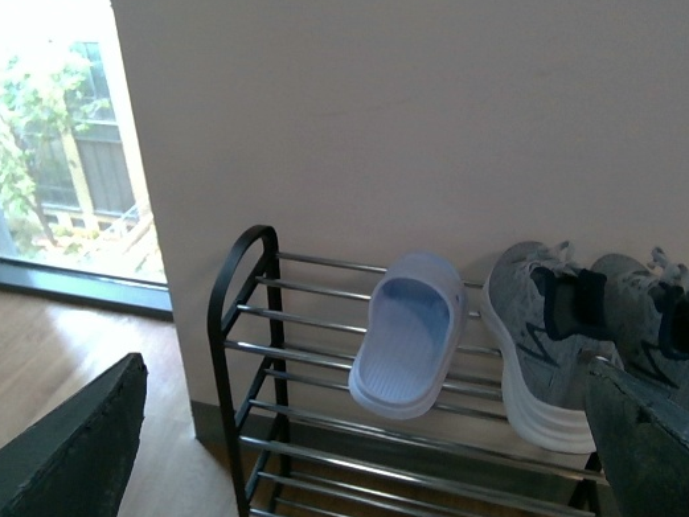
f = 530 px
(1) Between the slide at pixel (407, 333) and pixel (181, 94), which is at greater depth?
Solution: pixel (181, 94)
(2) Which of these is closer to the viewer: pixel (46, 99) or pixel (292, 171)?
Solution: pixel (292, 171)
(3) Pick the farther one: pixel (351, 183) or pixel (193, 376).
Solution: pixel (193, 376)
(4) Where along the depth axis is pixel (368, 164), counting from the camera? A rough figure will do.
Solution: around 64 centimeters
(5) I need the actual distance from pixel (181, 94) to the slide at pixel (407, 333), not the on-screen one. A rough figure will do.
Solution: around 40 centimeters
(6) need distance pixel (193, 376) to pixel (627, 5)
A rough figure will do.
Solution: around 84 centimeters
